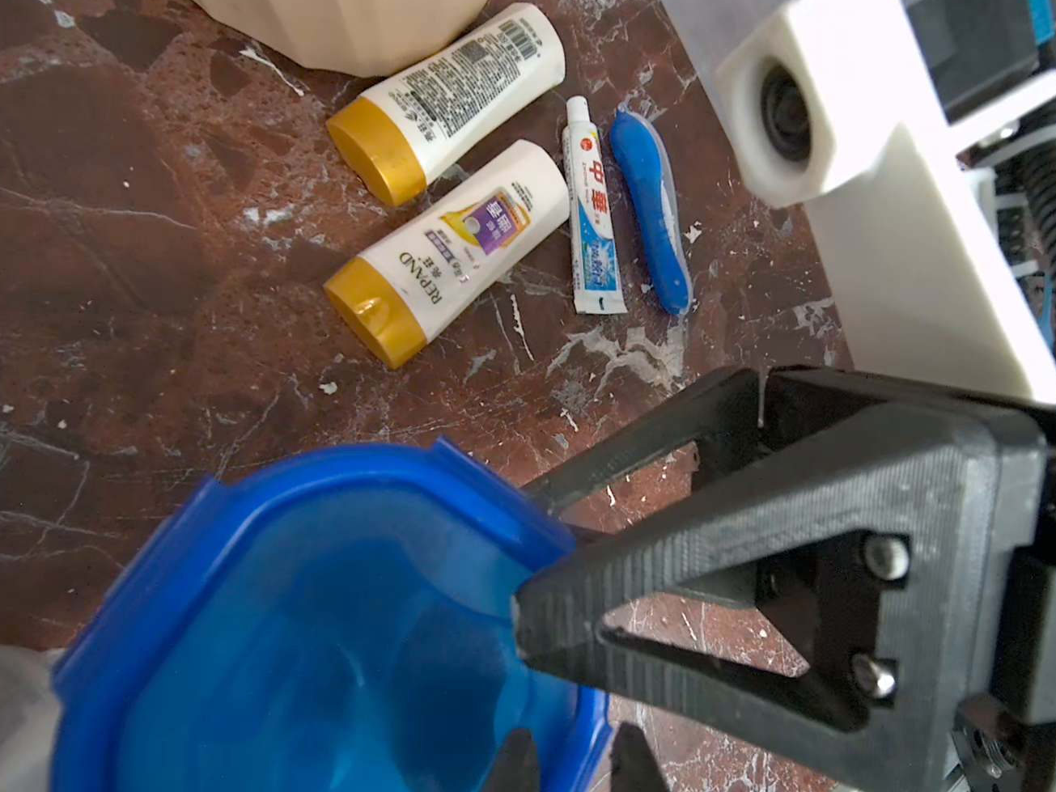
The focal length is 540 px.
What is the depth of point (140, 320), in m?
0.206
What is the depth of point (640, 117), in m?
0.296
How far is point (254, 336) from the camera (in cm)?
22.1
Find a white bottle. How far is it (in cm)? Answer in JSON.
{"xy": [406, 285], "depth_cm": 22.4}
